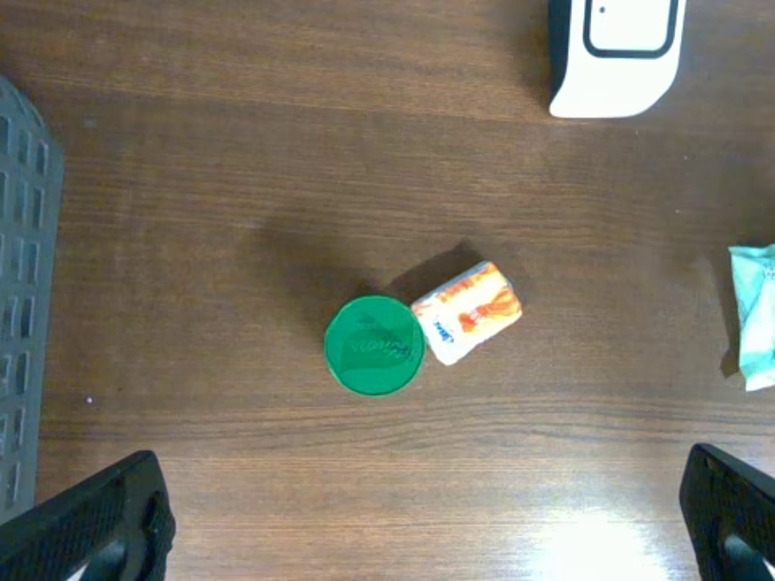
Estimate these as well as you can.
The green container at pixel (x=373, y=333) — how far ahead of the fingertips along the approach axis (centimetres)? About 22.2 cm, forward only.
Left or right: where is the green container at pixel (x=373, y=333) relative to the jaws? Left.
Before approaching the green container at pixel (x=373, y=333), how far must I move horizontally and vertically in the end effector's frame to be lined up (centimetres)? It's 3.5 cm to the left and 10.2 cm down in the gripper's frame.
